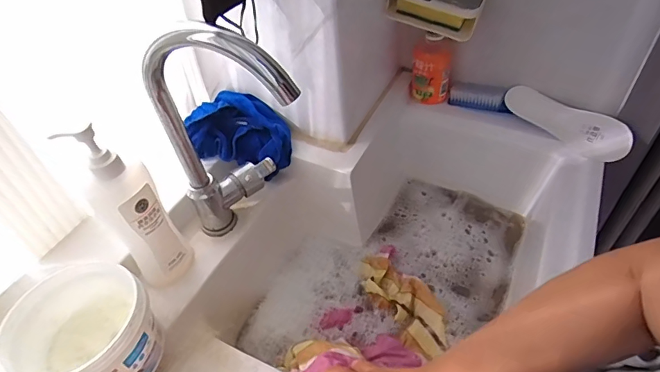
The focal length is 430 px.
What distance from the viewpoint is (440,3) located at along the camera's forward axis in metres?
0.572

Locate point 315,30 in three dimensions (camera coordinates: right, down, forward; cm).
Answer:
(-1.8, -19.8, 55.1)

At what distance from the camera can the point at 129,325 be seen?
442 mm

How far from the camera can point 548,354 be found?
13.55 inches

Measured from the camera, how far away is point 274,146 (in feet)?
2.120

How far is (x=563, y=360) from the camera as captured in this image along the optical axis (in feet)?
1.123

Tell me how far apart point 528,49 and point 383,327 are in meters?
0.517

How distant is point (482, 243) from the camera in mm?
730

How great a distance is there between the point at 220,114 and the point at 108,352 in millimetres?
345

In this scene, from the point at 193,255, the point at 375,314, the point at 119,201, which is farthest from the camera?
the point at 375,314

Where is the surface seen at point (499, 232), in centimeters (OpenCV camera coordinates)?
(30.1, 8.2, 75.1)

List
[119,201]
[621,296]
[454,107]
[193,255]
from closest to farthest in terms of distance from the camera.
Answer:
[621,296], [119,201], [193,255], [454,107]

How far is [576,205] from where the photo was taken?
2.304 feet

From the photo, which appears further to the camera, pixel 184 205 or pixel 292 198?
pixel 292 198

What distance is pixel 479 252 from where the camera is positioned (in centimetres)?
72.0

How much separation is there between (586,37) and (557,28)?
2.04 inches

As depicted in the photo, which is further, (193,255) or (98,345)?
(193,255)

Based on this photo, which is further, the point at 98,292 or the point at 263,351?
the point at 263,351

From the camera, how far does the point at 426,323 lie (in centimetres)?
64.3

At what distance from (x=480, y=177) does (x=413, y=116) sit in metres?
0.167

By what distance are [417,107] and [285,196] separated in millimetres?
278

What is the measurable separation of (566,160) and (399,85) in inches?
12.55

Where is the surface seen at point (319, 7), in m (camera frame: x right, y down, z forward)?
(-0.012, -0.216, 0.520)
